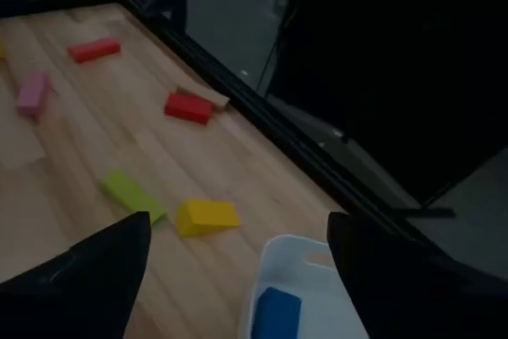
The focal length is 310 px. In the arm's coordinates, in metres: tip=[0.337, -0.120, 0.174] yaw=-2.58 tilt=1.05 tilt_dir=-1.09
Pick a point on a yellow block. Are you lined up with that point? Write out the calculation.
Yellow block: pixel (207, 215)
Going straight down, the gripper lands at: (192, 336)
Offset right in the picture ≈ 0.009 m
Offset up in the picture ≈ 0.107 m
Picture right, in the arm's axes = (cos(yaw), sin(yaw)) = (cos(-2.58), sin(-2.58)) = (-0.846, -0.533)
Picture up, in the arm's axes = (-sin(yaw), cos(yaw)) = (0.533, -0.846)
Move = offset right · picture right + offset up · picture up = 0.009 · (-0.846, -0.533) + 0.107 · (0.533, -0.846) = (0.049, -0.095) m
Goal = tip + move = (0.337, -0.120) + (0.049, -0.095) = (0.386, -0.215) m
Distance to move = √(0.049² + (-0.095)²) = 0.107 m
Lined up (within 0.02 m)? 0.107 ≥ 0.02, so no
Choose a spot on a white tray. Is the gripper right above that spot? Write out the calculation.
White tray: pixel (304, 282)
Going straight down, the gripper lands at: (192, 336)
Offset right in the picture ≈ 0.101 m
Offset up in the picture ≈ 0.045 m
Picture right, in the arm's axes = (cos(yaw), sin(yaw)) = (cos(-2.58), sin(-2.58)) = (-0.846, -0.533)
Picture up, in the arm's axes = (-sin(yaw), cos(yaw)) = (0.533, -0.846)
Move = offset right · picture right + offset up · picture up = 0.101 · (-0.846, -0.533) + 0.045 · (0.533, -0.846) = (-0.061, -0.092) m
Goal = tip + move = (0.337, -0.120) + (-0.061, -0.092) = (0.276, -0.212) m
Distance to move = √((-0.061)² + (-0.092)²) = 0.110 m
Lined up (within 0.02 m)? 0.110 ≥ 0.02, so no
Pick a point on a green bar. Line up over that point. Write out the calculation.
Green bar: pixel (133, 196)
Going straight down, the gripper lands at: (192, 336)
Offset right in the picture ≈ -0.067 m
Offset up in the picture ≈ 0.121 m
Picture right, in the arm's axes = (cos(yaw), sin(yaw)) = (cos(-2.58), sin(-2.58)) = (-0.846, -0.533)
Picture up, in the arm's axes = (-sin(yaw), cos(yaw)) = (0.533, -0.846)
Move = offset right · picture right + offset up · picture up = -0.067 · (-0.846, -0.533) + 0.121 · (0.533, -0.846) = (0.121, -0.067) m
Goal = tip + move = (0.337, -0.120) + (0.121, -0.067) = (0.458, -0.187) m
Distance to move = √(0.121² + (-0.067)²) = 0.138 m
Lined up before the move (within 0.02 m)? 0.138 ≥ 0.02, so no
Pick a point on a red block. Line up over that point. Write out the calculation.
Red block: pixel (188, 105)
Going straight down, the gripper lands at: (192, 336)
Offset right in the picture ≈ -0.019 m
Offset up in the picture ≈ 0.273 m
Picture right, in the arm's axes = (cos(yaw), sin(yaw)) = (cos(-2.58), sin(-2.58)) = (-0.846, -0.533)
Picture up, in the arm's axes = (-sin(yaw), cos(yaw)) = (0.533, -0.846)
Move = offset right · picture right + offset up · picture up = -0.019 · (-0.846, -0.533) + 0.273 · (0.533, -0.846) = (0.162, -0.221) m
Goal = tip + move = (0.337, -0.120) + (0.162, -0.221) = (0.499, -0.341) m
Distance to move = √(0.162² + (-0.221)²) = 0.274 m
Lined up before the move (within 0.02 m)? 0.274 ≥ 0.02, so no
